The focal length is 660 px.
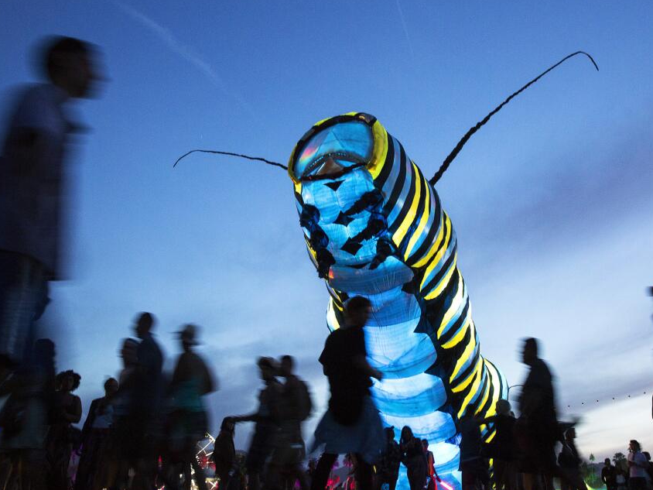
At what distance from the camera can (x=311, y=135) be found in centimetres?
968

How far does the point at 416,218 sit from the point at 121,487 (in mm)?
5370

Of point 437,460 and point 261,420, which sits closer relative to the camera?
point 261,420

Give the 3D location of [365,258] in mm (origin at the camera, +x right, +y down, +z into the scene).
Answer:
(580, 204, 9616)

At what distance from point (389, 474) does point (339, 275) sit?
369 centimetres

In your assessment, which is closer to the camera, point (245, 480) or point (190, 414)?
point (190, 414)

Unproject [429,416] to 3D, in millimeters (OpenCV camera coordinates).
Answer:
(1871, 3101, 11779)

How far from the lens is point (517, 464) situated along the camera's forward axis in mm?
8209

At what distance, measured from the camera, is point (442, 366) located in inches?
444

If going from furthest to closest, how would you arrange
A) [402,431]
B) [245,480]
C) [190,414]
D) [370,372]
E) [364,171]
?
[245,480] > [402,431] > [364,171] > [190,414] > [370,372]

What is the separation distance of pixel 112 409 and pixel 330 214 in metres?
3.99

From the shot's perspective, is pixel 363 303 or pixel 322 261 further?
pixel 322 261

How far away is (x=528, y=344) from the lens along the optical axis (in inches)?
241

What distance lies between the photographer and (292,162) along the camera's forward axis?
969cm

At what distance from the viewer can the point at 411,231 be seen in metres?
9.66

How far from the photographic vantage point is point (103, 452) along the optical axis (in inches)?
305

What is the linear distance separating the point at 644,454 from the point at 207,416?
1038 centimetres

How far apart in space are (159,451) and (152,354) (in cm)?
99

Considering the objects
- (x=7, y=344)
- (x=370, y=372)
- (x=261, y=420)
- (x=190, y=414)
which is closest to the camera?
(x=7, y=344)

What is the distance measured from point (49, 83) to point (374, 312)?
7891mm

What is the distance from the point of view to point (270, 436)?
6.73 m

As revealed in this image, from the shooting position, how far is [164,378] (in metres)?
6.04

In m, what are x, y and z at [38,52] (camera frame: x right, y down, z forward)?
(-1.21, -0.82, 2.87)
